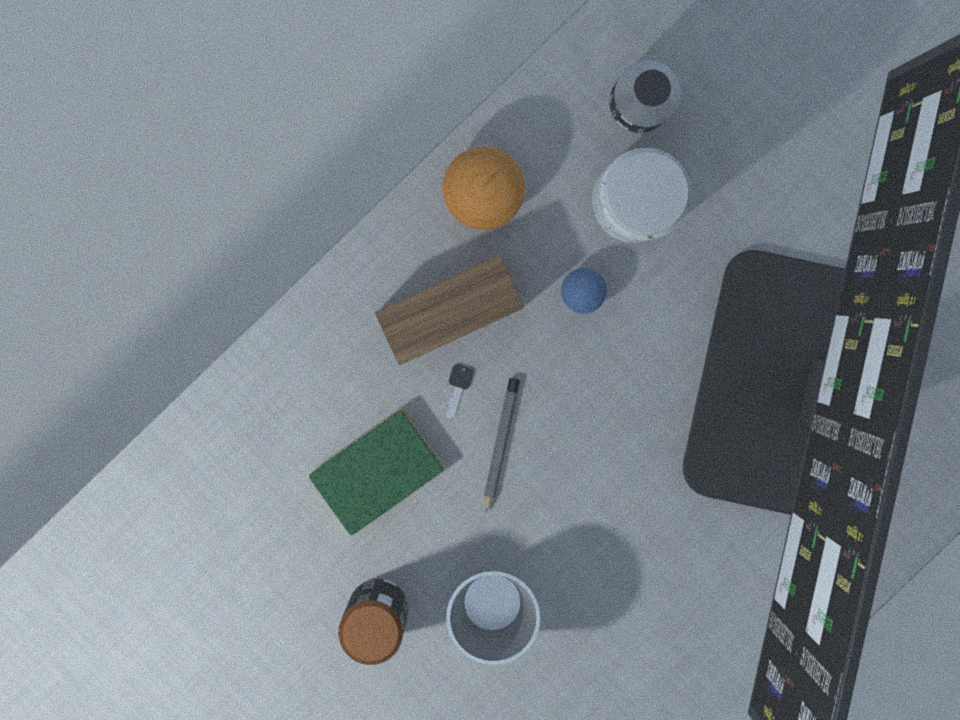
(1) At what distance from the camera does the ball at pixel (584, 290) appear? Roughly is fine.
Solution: 175 cm
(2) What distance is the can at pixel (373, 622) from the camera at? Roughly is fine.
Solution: 167 cm
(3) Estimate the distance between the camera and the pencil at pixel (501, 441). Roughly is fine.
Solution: 178 cm
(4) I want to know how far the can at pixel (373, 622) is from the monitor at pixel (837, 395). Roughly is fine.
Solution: 42 cm
